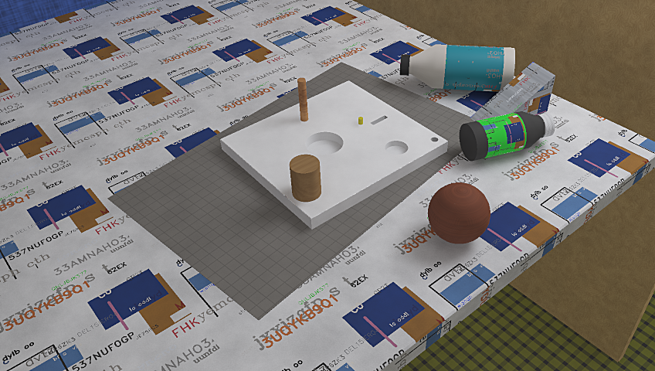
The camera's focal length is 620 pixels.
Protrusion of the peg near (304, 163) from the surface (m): 0.04
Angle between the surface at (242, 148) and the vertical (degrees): 90
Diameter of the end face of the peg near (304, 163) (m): 0.03
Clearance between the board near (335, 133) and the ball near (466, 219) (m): 0.08
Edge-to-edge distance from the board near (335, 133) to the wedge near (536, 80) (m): 0.07
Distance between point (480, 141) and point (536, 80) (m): 0.15
